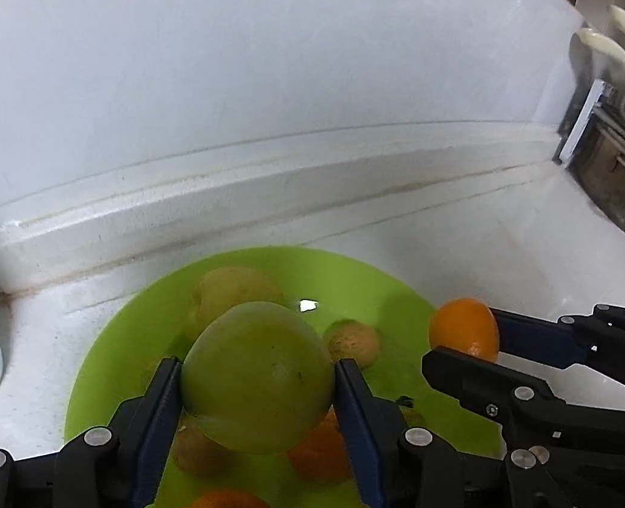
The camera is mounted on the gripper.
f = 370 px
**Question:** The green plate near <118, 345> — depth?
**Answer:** Around 6.5 inches.

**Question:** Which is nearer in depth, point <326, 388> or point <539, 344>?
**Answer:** Point <326, 388>.

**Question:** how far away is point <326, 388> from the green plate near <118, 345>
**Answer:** Roughly 4.7 inches in a straight line.

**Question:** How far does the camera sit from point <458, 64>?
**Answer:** Point <458, 64> sits about 11.0 inches away.

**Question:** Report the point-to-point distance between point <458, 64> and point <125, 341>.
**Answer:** 13.1 inches

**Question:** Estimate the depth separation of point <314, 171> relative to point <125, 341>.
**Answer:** Something like 3.8 inches.

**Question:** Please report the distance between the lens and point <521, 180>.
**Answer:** Roughly 16.7 inches from the viewpoint.

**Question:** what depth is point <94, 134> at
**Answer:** About 6.7 inches.

